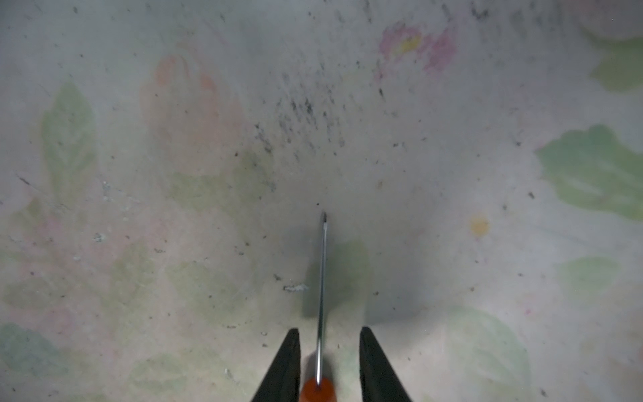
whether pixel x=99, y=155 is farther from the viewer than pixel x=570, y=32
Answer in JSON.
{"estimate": true}
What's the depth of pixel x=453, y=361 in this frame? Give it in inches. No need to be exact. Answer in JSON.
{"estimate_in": 4}
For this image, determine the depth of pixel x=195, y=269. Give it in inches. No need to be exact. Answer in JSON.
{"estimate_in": 4}
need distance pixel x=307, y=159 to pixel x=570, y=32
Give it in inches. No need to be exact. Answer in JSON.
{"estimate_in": 4}
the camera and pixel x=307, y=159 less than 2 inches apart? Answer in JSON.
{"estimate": false}
